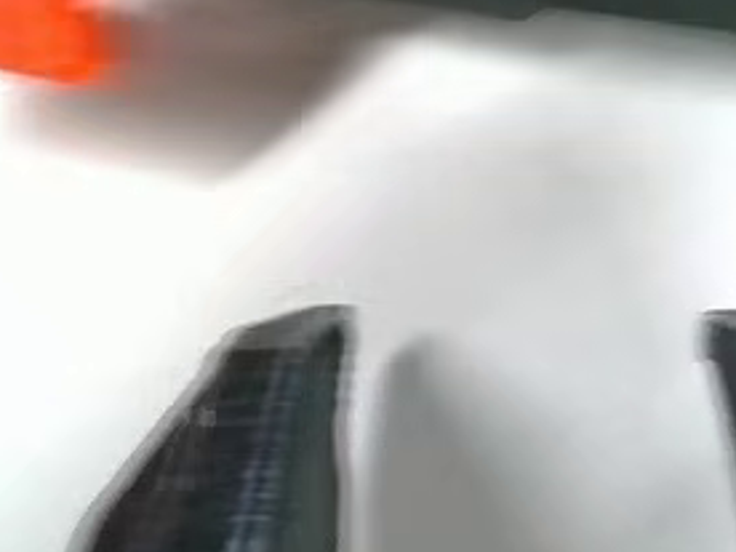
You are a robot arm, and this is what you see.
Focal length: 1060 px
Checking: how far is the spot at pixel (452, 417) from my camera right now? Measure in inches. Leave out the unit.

4.7

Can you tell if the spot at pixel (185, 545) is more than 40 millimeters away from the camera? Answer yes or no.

yes

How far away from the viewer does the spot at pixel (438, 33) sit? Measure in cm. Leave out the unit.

14.5

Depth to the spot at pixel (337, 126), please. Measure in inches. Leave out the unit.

5.5

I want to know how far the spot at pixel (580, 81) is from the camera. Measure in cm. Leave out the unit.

14.1

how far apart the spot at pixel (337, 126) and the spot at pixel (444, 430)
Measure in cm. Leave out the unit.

4.4

